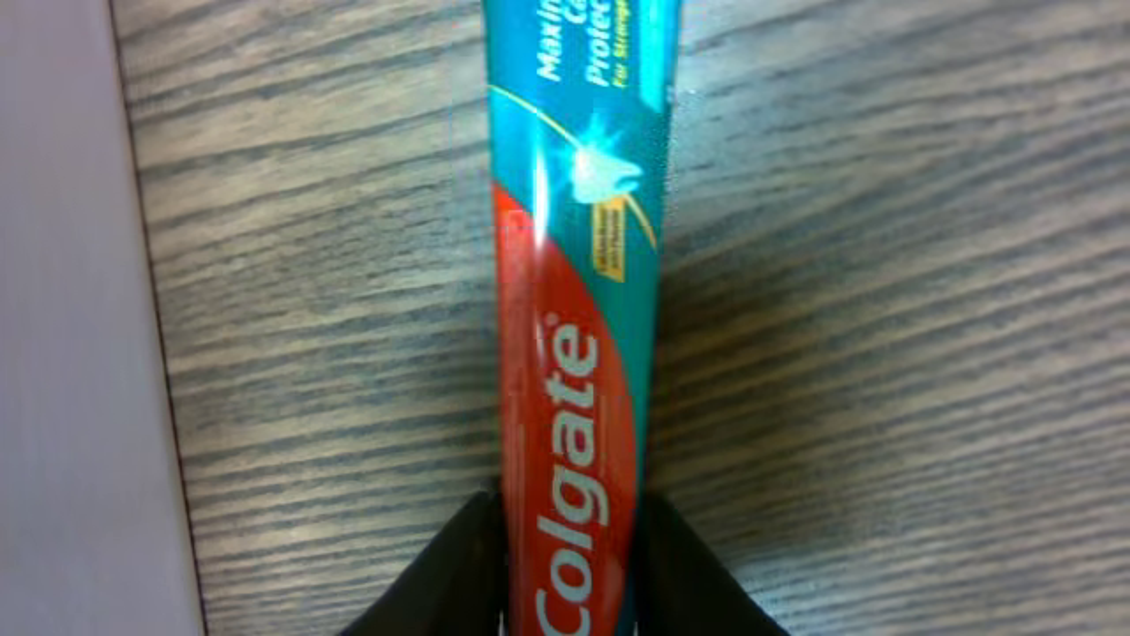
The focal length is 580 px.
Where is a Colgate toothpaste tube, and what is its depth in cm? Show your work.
Position in the image: (578, 52)
Edge pixels: (500, 318), (654, 318)
Size in the image = 654 − 500 = 154 px
Physical size ≈ 2.2 cm
Distance from the camera = focal length × physical size / size in the image = 580 × 2.2 / 154 = 8.3 cm
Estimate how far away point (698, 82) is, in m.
0.093
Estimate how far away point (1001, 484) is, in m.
0.095
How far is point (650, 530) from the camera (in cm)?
7.8
